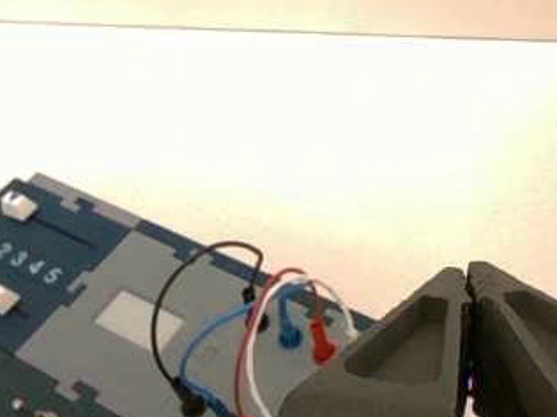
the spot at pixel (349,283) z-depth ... 54.8 centimeters
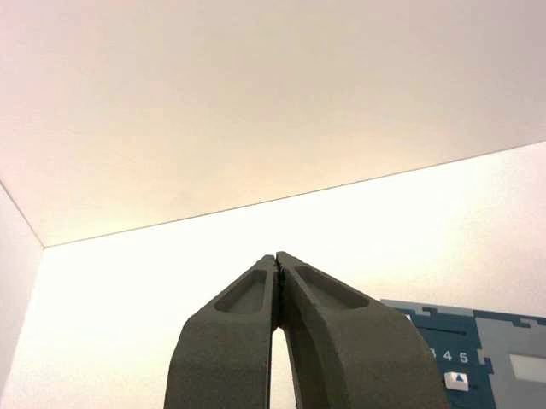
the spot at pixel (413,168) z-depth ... 73.4 centimeters
